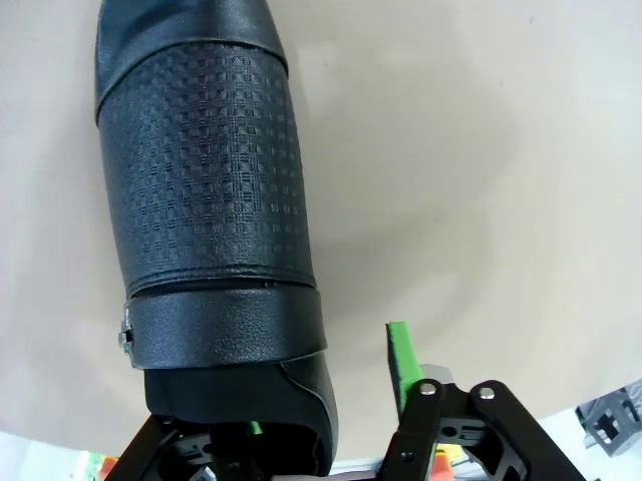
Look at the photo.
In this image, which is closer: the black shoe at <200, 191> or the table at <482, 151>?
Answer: The black shoe.
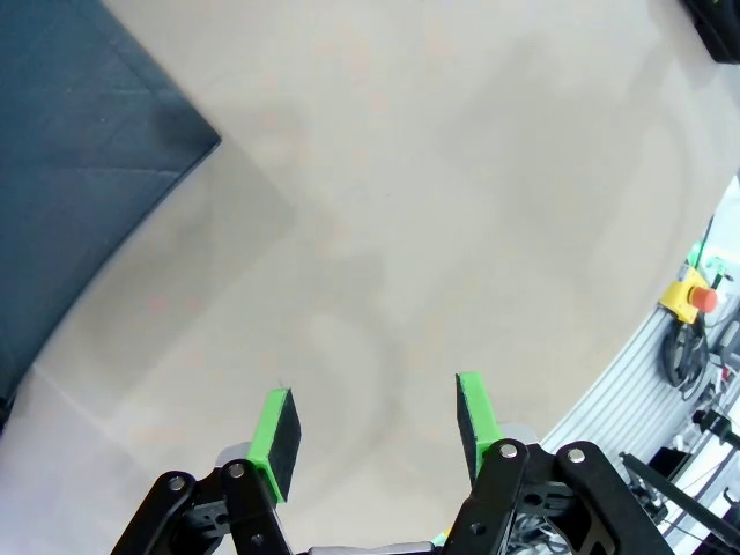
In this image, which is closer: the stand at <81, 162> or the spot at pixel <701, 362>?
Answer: The stand at <81, 162>.
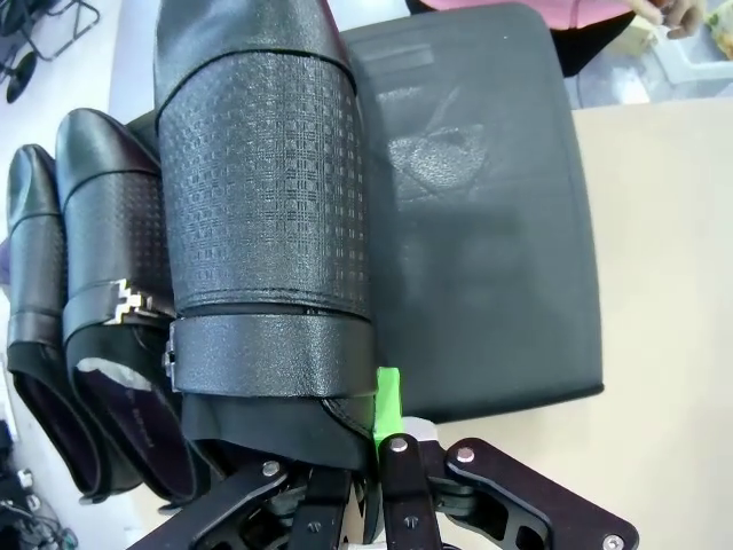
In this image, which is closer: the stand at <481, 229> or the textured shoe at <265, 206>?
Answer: The textured shoe.
